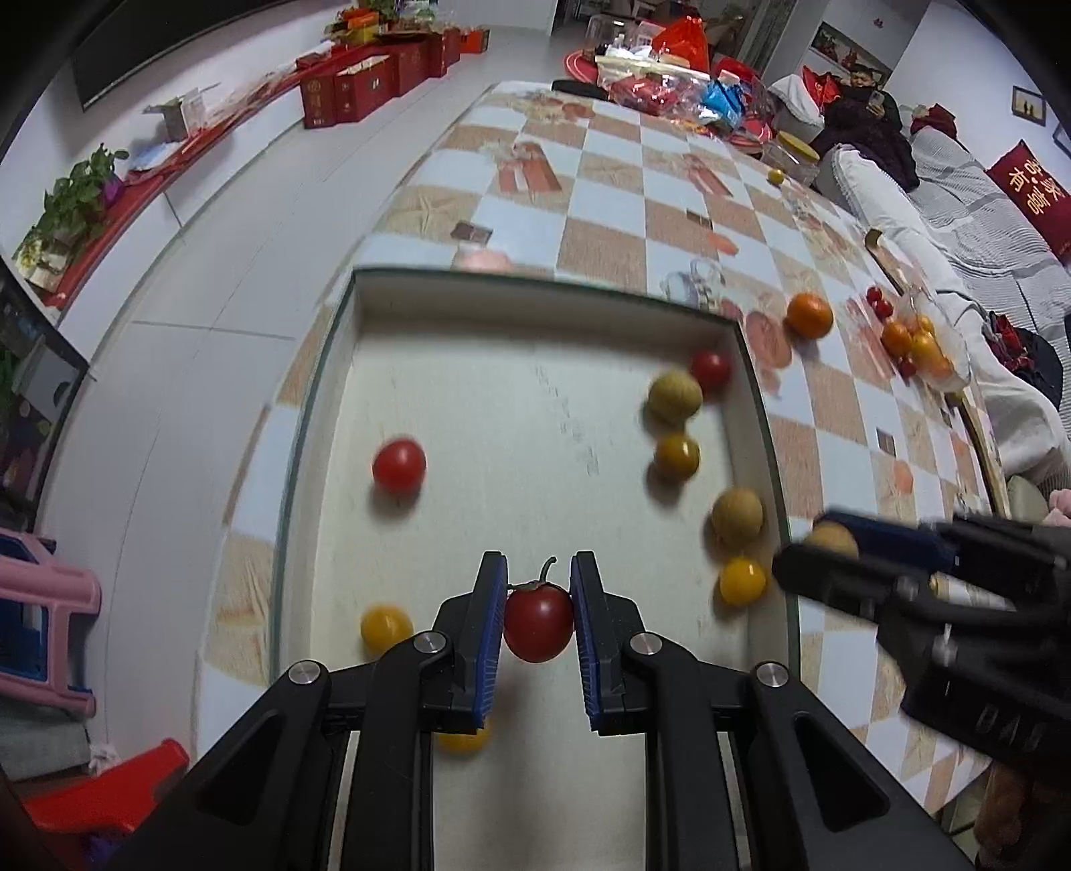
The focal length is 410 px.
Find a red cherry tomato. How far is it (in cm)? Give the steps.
Pixel: (399, 467)
Opposite edges: (399, 439), (399, 494)
Size in pixels = 494 - 439 = 55 px
True size: about 2.2 cm
Distance from the camera = focal length * true size / size in pixels = 410 * 2.2 / 55 = 16.4 cm
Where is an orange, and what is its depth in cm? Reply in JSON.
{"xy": [808, 315], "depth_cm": 24.4}
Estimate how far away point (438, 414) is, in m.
0.188
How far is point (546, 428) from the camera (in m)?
0.194
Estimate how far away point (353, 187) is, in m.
1.065
